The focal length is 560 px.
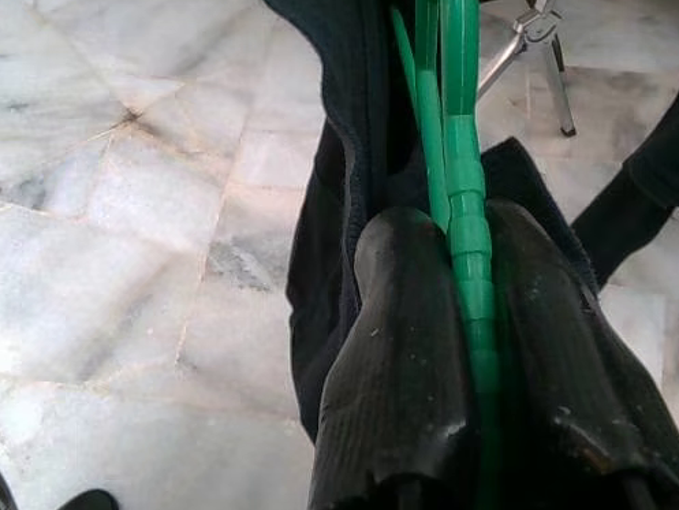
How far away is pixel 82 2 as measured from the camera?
1.249m

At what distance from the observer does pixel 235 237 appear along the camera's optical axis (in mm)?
939

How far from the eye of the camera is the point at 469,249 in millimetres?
73

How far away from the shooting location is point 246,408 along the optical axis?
0.779 m

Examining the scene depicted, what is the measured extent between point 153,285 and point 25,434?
0.867 ft

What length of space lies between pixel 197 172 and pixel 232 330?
32.3 centimetres

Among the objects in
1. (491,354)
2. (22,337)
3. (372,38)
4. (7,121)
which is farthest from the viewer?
(7,121)

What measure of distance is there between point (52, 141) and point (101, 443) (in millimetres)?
575

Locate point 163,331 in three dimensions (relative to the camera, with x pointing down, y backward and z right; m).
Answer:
(0.115, -0.835, -0.264)

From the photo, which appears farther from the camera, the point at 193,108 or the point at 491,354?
the point at 193,108

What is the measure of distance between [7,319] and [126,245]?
0.197 metres

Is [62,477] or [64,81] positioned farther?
[64,81]

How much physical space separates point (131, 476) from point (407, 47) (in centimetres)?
73.3

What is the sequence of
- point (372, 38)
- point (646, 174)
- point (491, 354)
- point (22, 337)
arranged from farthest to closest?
point (22, 337) → point (646, 174) → point (372, 38) → point (491, 354)

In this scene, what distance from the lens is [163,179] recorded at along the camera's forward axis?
0.994 m

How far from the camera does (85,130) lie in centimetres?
104.4

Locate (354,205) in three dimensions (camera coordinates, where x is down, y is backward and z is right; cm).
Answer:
(-1.0, -11.7, 0.3)

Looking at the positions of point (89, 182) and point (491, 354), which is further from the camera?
point (89, 182)

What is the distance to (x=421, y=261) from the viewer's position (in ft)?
0.236

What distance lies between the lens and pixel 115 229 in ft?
3.055

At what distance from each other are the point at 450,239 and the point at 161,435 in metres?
0.759

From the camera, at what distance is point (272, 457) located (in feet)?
2.437

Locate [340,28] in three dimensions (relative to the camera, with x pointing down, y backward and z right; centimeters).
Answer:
(-5.3, -12.8, 0.0)
